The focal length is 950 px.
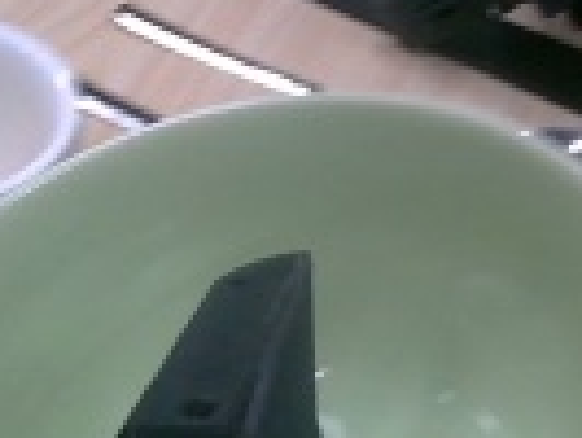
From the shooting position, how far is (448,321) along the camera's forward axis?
180 millimetres

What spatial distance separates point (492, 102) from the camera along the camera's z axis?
0.35m

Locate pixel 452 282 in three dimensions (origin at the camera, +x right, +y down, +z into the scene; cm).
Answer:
(3.1, 1.2, 17.7)

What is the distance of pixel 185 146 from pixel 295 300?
84 mm

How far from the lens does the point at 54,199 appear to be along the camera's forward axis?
0.17 metres

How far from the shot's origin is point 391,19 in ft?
1.15

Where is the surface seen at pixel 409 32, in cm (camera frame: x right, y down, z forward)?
(4.5, -6.9, 35.5)

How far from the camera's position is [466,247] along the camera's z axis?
0.565 feet

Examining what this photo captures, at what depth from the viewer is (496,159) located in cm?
15.9

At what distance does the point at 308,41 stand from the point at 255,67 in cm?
2.7

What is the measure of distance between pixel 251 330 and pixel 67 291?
9.7 cm

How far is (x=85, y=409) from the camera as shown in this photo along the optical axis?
0.601ft

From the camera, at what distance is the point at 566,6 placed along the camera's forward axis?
0.33 meters

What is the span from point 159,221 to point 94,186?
14 millimetres

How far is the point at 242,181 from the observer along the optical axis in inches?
7.06

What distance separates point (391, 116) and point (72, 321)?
69 mm

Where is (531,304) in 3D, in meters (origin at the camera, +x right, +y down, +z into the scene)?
(0.043, 0.015, 0.165)
